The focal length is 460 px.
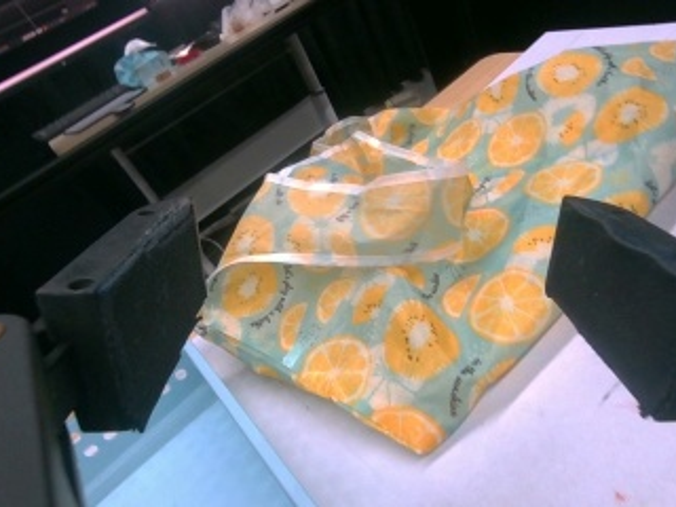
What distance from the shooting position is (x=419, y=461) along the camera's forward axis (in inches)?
9.20

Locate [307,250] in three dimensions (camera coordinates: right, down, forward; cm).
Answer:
(-1.9, -0.2, 29.9)

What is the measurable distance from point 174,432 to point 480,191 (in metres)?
0.28

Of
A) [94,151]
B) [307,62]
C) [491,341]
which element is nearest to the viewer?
[491,341]

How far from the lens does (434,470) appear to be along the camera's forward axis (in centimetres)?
22.7

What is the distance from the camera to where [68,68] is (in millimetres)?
1418

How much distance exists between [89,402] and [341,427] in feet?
0.70

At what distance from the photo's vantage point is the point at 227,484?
0.27m

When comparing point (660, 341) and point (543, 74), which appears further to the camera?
point (543, 74)

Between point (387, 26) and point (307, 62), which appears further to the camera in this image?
point (387, 26)

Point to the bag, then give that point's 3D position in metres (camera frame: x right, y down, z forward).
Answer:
(497,178), at (0.125, -0.059, 0.355)

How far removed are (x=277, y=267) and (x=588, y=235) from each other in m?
0.25

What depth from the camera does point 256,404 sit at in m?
0.31

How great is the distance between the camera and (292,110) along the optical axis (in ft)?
5.97

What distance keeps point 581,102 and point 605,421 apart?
9.43 inches

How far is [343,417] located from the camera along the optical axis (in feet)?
0.90

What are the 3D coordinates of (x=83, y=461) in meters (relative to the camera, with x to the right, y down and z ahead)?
(-0.169, 0.139, 0.309)

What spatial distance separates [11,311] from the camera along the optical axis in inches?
65.44
